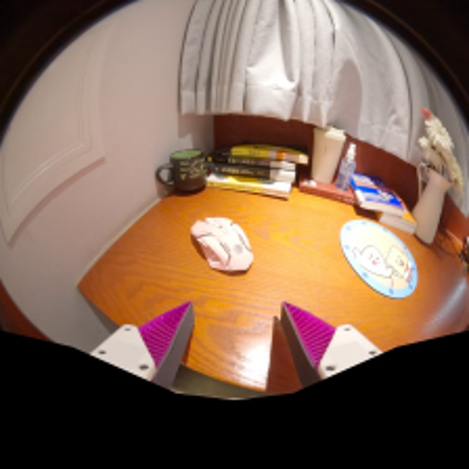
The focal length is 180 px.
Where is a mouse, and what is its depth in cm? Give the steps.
Pixel: (225, 246)
Edge pixels: (205, 254), (242, 233)
Size in the image = sqrt((242 - 205)**2 + (254 - 233)**2) = 43 px
Physical size ~ 6.1 cm
Distance = focal length * physical size / size in the image = 180 * 6.1 / 43 = 25.5 cm
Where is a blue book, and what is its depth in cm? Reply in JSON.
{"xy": [371, 193], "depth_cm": 37.3}
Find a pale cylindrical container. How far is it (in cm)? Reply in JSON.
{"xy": [327, 143], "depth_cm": 37.4}
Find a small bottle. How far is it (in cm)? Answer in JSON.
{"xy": [348, 166], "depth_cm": 37.5}
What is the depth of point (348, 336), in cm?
8.1
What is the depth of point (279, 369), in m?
0.152
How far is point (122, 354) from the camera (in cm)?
6.4
